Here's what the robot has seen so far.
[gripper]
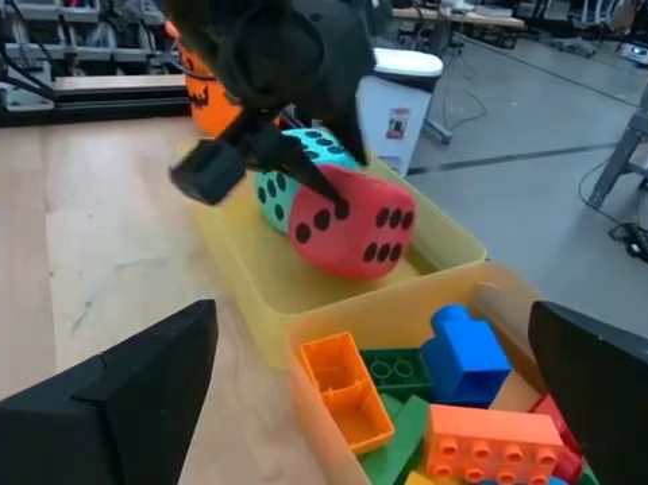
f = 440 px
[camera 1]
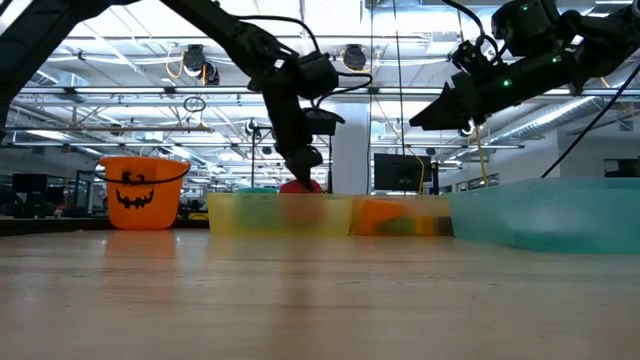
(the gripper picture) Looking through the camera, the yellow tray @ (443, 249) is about 37.8 centimetres away.
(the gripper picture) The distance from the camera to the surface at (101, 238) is 40.0 centimetres.
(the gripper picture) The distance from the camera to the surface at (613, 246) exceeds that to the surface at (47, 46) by 27.3 centimetres.
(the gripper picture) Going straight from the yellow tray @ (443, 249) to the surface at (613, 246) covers 216.2 centimetres.
